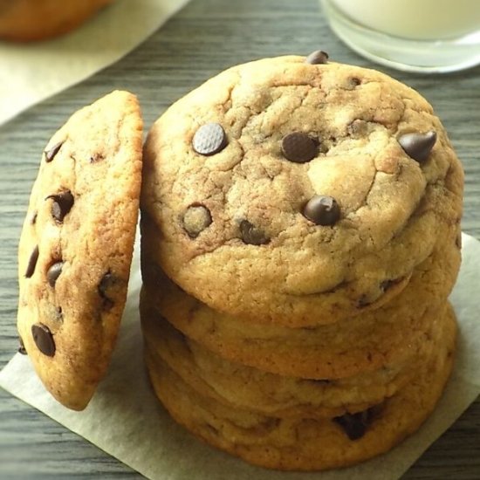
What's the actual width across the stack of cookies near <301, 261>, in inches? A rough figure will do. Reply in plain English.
The stack of cookies near <301, 261> measures 3 in across.

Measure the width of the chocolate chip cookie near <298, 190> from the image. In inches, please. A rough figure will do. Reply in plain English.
The chocolate chip cookie near <298, 190> is roughly 3 in across.

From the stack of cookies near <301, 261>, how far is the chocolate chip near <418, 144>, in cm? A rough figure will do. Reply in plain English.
The distance of the stack of cookies near <301, 261> from the chocolate chip near <418, 144> is about 5 cm.

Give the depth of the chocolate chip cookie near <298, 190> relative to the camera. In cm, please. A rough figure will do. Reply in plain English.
The chocolate chip cookie near <298, 190> has a depth from the camera of 34 cm.

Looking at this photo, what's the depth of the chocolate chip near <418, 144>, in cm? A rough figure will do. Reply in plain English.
The range from the camera to the chocolate chip near <418, 144> is 35 cm.

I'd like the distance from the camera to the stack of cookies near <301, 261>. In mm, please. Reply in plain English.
Seen from the camera, the stack of cookies near <301, 261> lies at a depth of 337 mm.

